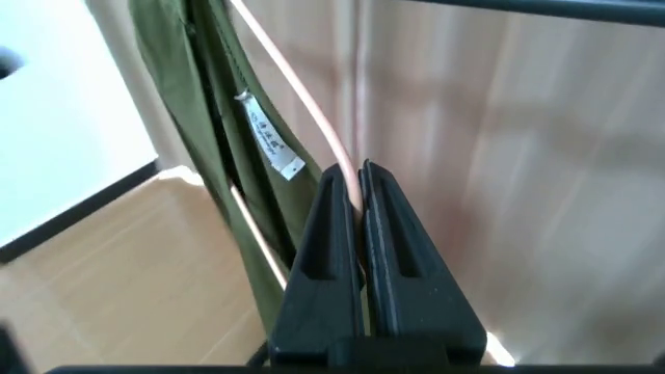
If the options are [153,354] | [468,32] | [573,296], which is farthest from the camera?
[153,354]

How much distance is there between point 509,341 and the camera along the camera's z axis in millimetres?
1036

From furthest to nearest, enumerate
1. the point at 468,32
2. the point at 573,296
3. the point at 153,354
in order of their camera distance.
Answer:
the point at 153,354 → the point at 573,296 → the point at 468,32

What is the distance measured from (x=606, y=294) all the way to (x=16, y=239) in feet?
7.529

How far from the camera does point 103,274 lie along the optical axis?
4.528 feet

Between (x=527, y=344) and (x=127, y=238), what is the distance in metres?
1.617

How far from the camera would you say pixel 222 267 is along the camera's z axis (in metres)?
1.324

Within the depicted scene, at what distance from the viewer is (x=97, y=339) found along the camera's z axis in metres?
1.196

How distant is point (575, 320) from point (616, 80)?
64.4cm

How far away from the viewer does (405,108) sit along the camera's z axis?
68.7cm

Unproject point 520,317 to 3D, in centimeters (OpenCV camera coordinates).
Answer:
(53.8, 36.8, 94.0)

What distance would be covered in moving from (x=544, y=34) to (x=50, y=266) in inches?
75.81

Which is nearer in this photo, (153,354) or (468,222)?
(468,222)

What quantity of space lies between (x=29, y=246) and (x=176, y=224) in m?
0.750

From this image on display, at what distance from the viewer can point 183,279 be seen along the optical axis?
1.312 metres

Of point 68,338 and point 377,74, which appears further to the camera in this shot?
point 68,338

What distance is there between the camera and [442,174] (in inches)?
29.67

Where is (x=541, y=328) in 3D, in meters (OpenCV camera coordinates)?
(0.591, 0.394, 0.923)

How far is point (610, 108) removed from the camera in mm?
519

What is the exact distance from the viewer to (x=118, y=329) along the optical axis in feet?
3.960

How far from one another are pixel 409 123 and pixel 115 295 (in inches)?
51.61

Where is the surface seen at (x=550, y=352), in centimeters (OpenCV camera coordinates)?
(64.6, 48.6, 97.0)

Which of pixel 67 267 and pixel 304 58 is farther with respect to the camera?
pixel 67 267
